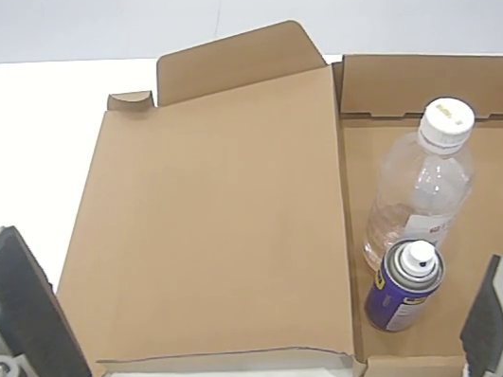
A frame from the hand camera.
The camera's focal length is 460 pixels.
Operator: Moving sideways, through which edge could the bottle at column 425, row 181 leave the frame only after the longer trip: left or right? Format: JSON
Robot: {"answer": "left"}
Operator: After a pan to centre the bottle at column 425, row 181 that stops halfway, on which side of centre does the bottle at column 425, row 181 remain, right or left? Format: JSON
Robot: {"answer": "right"}
